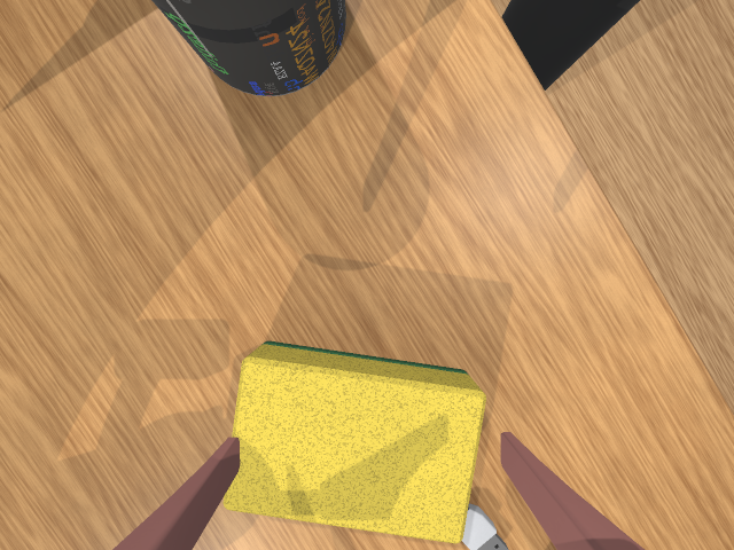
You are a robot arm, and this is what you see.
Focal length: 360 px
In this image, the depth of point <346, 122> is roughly 17.7 cm.
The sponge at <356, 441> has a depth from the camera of 15.2 cm.
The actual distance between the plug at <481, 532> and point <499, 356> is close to 8.7 cm.
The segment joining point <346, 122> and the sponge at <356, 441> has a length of 14.8 cm.
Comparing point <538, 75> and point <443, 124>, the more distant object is point <538, 75>.
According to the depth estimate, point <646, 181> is 91.8 cm from the camera.
